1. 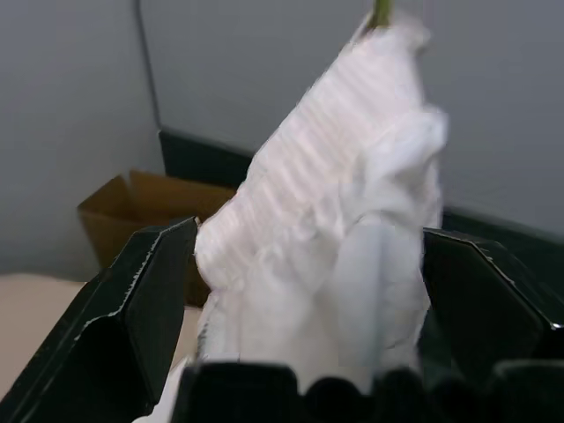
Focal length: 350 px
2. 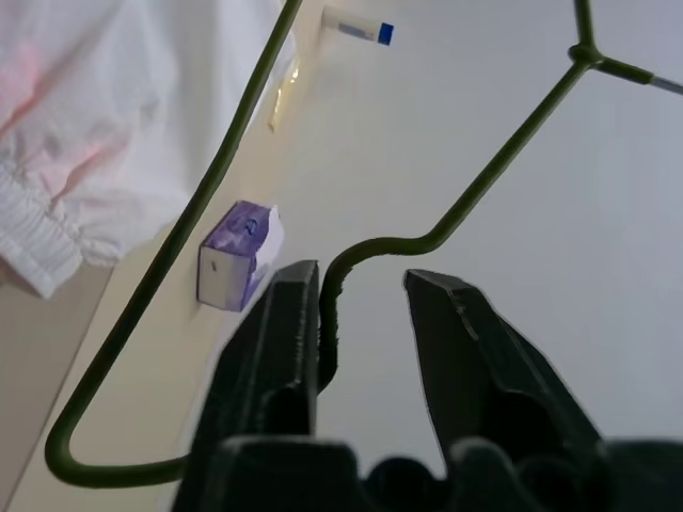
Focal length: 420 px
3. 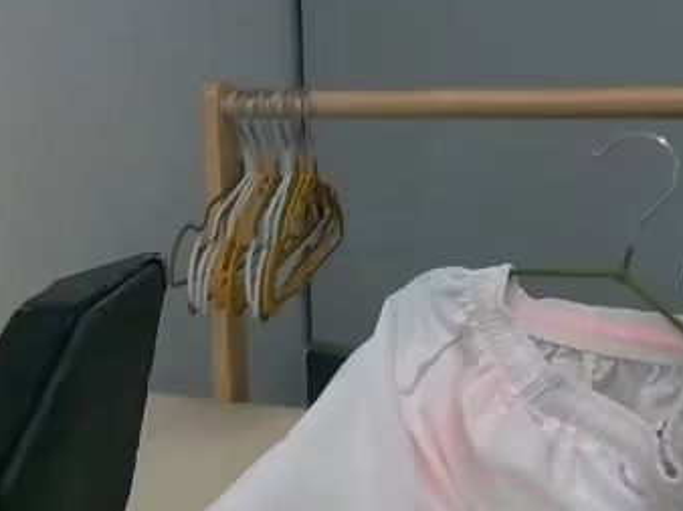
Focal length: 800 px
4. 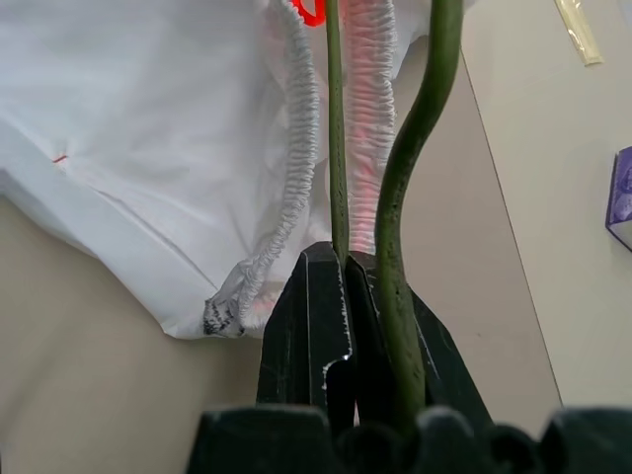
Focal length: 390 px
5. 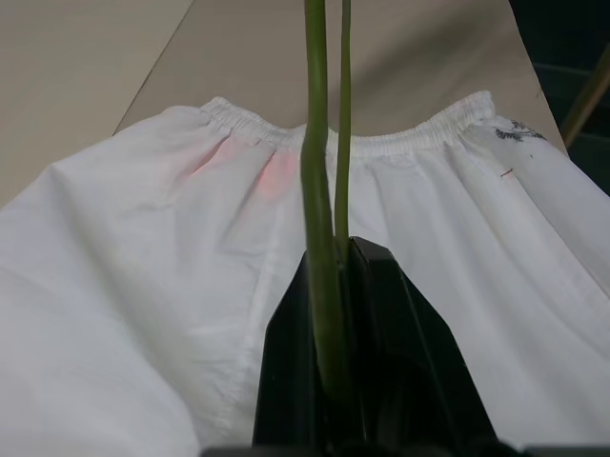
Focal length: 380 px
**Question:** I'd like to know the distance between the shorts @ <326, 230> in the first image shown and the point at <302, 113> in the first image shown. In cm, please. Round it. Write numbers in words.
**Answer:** eight centimetres

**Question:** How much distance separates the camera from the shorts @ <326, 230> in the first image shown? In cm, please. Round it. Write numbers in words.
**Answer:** ten centimetres

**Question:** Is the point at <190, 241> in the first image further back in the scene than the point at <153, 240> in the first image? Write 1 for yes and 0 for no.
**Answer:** 1

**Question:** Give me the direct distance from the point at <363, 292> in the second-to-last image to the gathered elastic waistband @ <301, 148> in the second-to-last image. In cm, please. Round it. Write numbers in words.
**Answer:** six centimetres

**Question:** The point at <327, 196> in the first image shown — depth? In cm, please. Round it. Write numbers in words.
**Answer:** eleven centimetres

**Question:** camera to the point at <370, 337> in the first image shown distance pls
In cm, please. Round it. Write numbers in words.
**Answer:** eight centimetres

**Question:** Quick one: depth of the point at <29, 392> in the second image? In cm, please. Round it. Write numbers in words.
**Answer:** twenty-four centimetres

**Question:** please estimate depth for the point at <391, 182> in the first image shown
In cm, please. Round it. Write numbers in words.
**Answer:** nine centimetres

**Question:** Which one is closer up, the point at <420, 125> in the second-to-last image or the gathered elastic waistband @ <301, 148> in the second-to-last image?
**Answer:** the point at <420, 125> in the second-to-last image

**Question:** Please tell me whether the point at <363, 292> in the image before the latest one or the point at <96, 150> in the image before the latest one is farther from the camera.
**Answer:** the point at <96, 150> in the image before the latest one

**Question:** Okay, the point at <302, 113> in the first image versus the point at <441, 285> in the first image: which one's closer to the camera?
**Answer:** the point at <441, 285> in the first image

